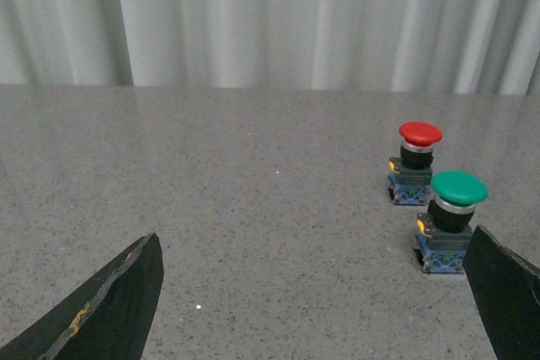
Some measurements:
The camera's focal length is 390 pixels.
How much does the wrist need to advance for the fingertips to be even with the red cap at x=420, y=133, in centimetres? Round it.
The red cap at x=420, y=133 is 23 cm ahead.

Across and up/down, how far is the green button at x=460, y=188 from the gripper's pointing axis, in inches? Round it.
The gripper should go 5 in to the right and 3 in down.

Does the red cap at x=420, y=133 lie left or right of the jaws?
Right.

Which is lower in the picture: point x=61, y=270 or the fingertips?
Point x=61, y=270 is lower in the picture.

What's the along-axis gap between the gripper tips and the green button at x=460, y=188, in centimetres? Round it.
14 cm more.

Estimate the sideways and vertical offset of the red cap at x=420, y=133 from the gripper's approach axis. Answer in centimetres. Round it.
The in-plane displacement from the gripper axis to the red cap at x=420, y=133 amounts to 12 cm to the right and 8 cm down.

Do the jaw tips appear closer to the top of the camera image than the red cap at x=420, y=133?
No.

